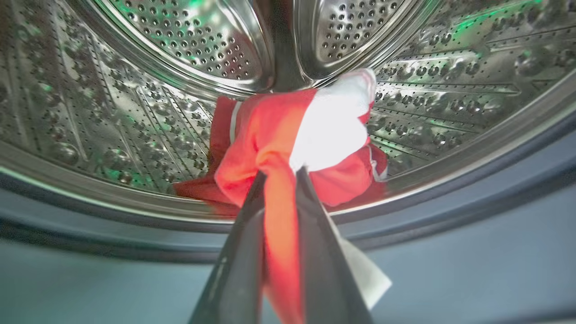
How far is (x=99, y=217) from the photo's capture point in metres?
0.139

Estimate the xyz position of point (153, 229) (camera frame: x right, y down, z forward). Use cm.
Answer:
(-9.6, 5.3, 15.6)

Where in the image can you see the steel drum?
[180,45]

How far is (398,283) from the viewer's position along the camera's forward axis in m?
0.144

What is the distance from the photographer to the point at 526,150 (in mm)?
126

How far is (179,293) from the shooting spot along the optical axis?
141 mm

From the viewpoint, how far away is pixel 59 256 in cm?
11.2

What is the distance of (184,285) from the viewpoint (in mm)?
145

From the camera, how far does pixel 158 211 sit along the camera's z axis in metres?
0.161

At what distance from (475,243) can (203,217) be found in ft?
0.609

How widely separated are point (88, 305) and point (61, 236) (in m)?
0.041

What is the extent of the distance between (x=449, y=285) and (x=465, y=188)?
63 millimetres

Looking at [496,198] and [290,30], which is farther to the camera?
[290,30]

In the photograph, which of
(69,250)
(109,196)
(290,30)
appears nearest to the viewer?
(69,250)

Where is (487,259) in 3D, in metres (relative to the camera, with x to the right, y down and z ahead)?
(0.118, 0.061, 0.124)

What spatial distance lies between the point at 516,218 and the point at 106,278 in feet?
0.784

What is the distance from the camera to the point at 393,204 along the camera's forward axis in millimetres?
174

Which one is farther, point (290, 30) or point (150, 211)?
point (290, 30)
